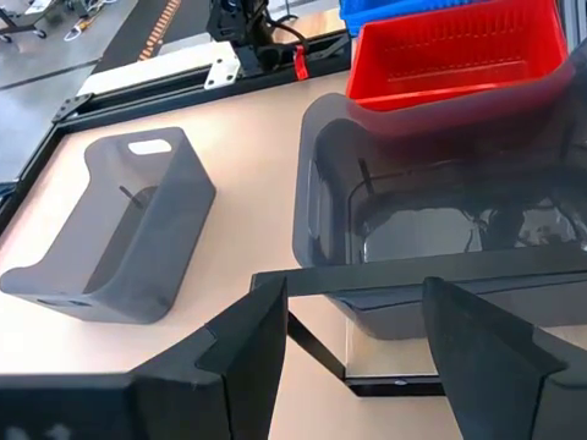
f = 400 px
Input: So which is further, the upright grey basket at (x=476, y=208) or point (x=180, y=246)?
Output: point (x=180, y=246)
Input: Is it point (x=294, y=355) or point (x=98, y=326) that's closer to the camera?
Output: point (x=294, y=355)
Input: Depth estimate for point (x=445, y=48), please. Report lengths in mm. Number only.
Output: 356
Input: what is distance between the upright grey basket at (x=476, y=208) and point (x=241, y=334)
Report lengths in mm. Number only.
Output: 262
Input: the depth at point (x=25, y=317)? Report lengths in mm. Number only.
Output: 452
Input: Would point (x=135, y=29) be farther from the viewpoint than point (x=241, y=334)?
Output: Yes.
